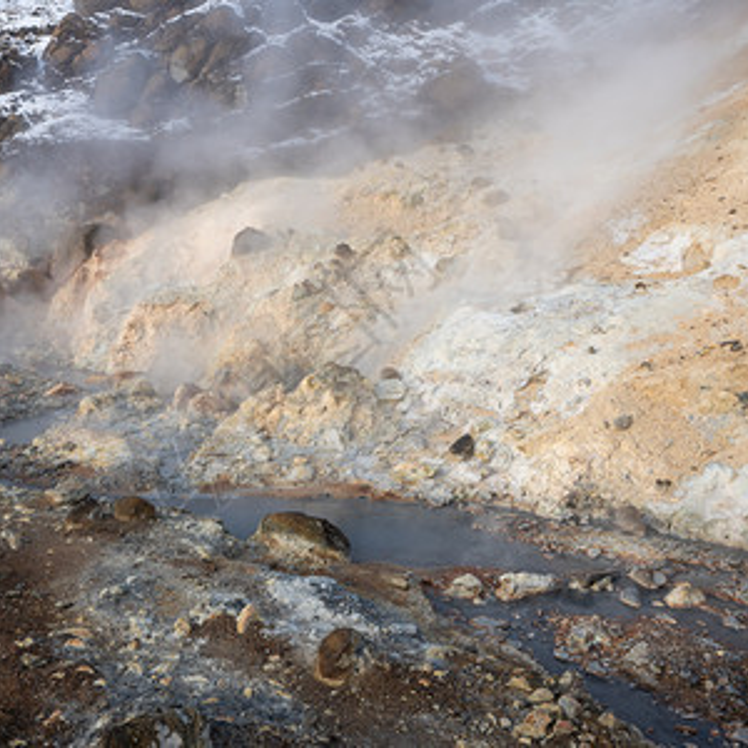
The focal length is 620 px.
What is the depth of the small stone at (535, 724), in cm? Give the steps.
Edges: (515, 725), (551, 725)
Real size ≈ 26.9 cm
Size in the image = 551 - 515 = 36 px
Distance from the camera = focal length * real size / size in the image = 620 * 26.9 / 36 = 463.3 cm
